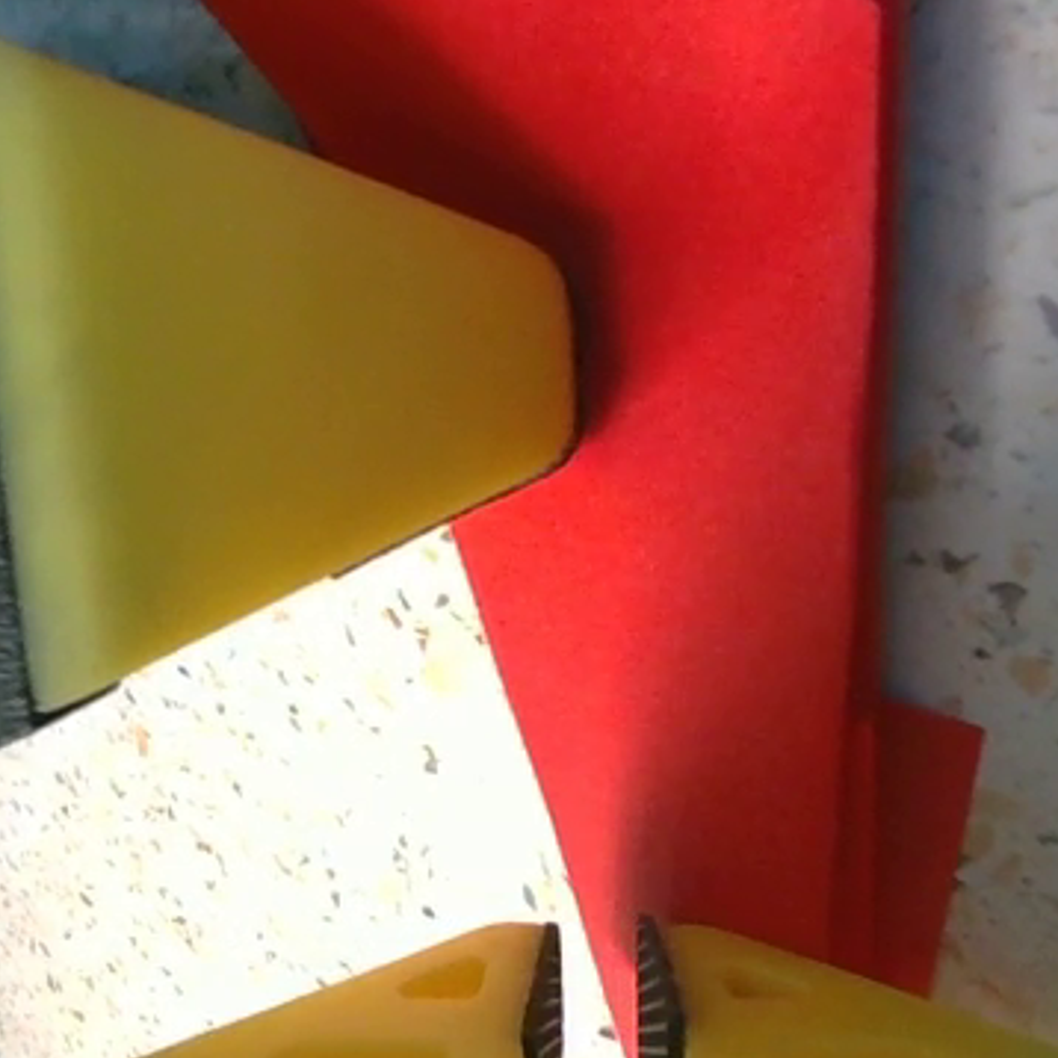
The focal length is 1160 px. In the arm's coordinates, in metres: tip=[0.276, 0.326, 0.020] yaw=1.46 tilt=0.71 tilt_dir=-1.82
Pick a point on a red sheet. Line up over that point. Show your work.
Red sheet: at (610, 42)
Spot straight below the gripper: (660, 928)
Offset right in the image ≈ -0.005 m
Offset up in the image ≈ 0.069 m
Image right, in the arm's axes = (cos(yaw), sin(yaw)) = (cos(1.46), sin(1.46)) = (0.111, 0.994)
Image up, in the arm's axes = (-sin(yaw), cos(yaw)) = (-0.994, 0.111)
Move = offset right × image right + offset up × image up = -0.005 × (0.111, 0.994) + 0.069 × (-0.994, 0.111) = (-0.069, 0.003) m
New position = tip + move = (0.276, 0.326) + (-0.069, 0.003) = (0.207, 0.329) m
Length of the move = √((-0.069)² + 0.003²) = 0.069 m
Lined up before moving (within 0.02 m)? 0.069 ≥ 0.02, so no
